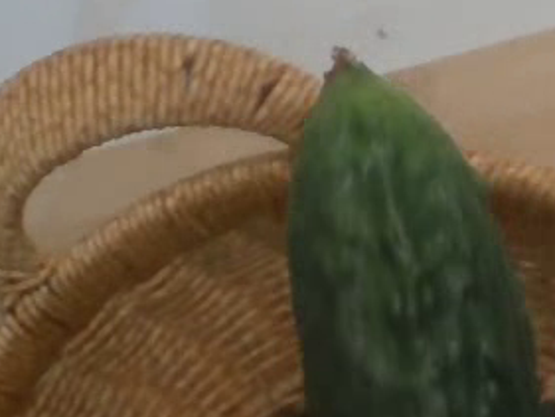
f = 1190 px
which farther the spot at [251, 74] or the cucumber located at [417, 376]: spot at [251, 74]
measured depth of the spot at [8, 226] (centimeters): 30
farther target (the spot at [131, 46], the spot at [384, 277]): spot at [131, 46]
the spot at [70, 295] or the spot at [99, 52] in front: spot at [99, 52]
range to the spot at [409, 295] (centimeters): 16
